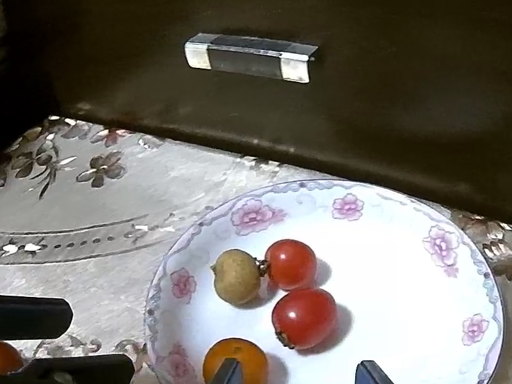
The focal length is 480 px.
### gripper aperture needed for the small red tomato near (305, 314)?
A. 2.8 in
B. 1.3 in
B.

### Which object has the greater depth, the orange near (231, 346) or the plate?
A. the plate
B. the orange
A.

### Checking: how far is the plate near (412, 285) from the orange near (231, 346)?
A. 1.2 in
B. 2.3 in
C. 4.4 in
C.

